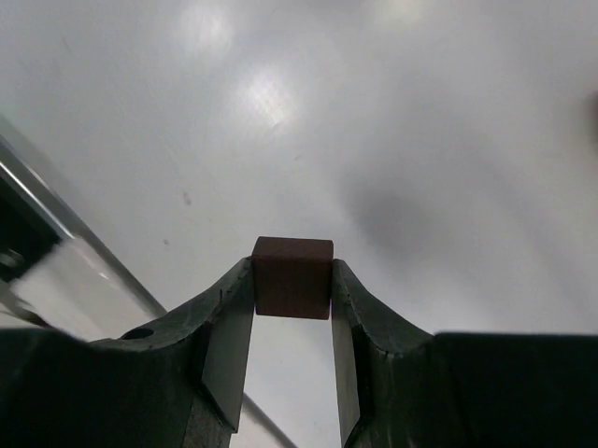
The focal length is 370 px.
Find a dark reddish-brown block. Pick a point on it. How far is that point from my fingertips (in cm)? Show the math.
Where the fingertips would meet: pixel (293, 267), depth ≈ 14.9 cm
Dark reddish-brown block: pixel (291, 268), depth ≈ 14.0 cm
Ahead = object depth - fingertip depth = 14.0 - 14.9 = -0.9 cm
Right of the fingertips ≈ 0.0 cm
Down from the fingertips ≈ -0.1 cm
Total distance = √(ahead² + right² + down²) = √((-0.9)² + 0.0² + (-0.1)²) = 0.9 cm
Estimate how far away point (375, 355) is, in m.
0.047
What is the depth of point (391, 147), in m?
0.231
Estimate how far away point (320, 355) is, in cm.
29.6
